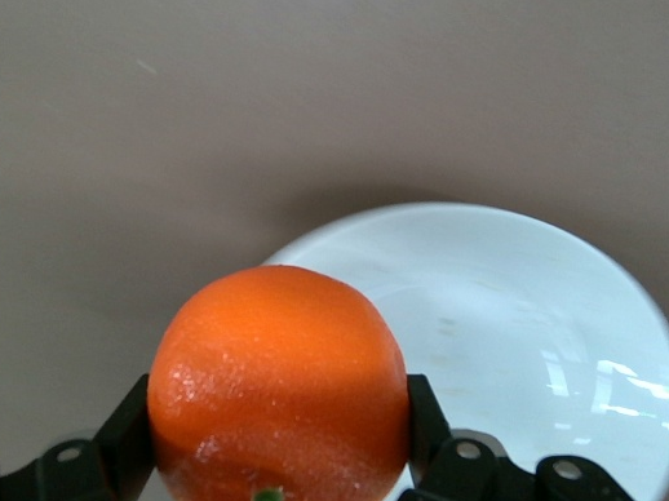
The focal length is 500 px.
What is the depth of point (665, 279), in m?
0.248
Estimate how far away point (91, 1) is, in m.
0.235
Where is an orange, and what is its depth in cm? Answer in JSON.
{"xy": [278, 398], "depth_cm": 11.5}
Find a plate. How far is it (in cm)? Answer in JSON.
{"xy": [541, 346], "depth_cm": 25.5}
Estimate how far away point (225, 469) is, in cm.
11.5
